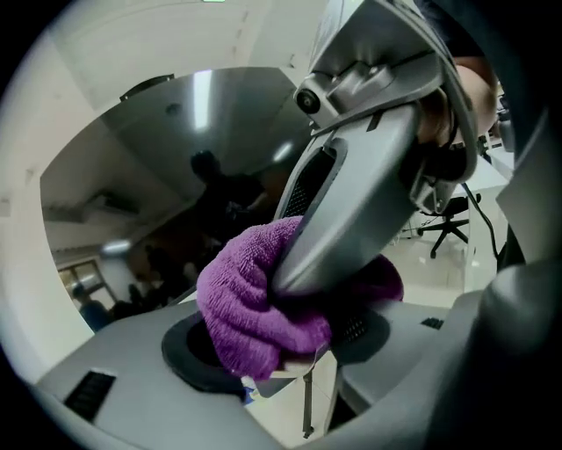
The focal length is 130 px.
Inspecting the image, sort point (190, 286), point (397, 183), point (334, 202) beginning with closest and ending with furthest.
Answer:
point (397, 183), point (334, 202), point (190, 286)

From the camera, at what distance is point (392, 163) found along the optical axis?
3.8cm

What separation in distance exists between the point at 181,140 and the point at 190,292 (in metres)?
0.439

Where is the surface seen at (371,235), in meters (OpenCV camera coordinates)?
(0.039, 0.005, 0.050)

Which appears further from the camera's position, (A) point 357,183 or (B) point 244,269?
(B) point 244,269

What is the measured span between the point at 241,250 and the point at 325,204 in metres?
0.055

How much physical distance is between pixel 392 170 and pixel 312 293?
0.072 metres

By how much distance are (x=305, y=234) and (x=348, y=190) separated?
31 mm

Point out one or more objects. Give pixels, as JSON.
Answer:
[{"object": "purple cloth", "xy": [250, 317]}]

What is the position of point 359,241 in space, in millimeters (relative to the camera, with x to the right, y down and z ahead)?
(34, 8, 52)

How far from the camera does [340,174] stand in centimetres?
6.4

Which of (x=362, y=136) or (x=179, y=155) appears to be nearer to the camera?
(x=362, y=136)

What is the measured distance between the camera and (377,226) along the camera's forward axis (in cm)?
4.8

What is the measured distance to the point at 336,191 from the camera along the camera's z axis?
6.2 centimetres

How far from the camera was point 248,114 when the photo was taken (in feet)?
1.288

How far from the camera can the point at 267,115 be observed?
0.424m

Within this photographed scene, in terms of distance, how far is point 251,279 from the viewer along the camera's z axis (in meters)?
0.072

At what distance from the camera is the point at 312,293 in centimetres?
7.1
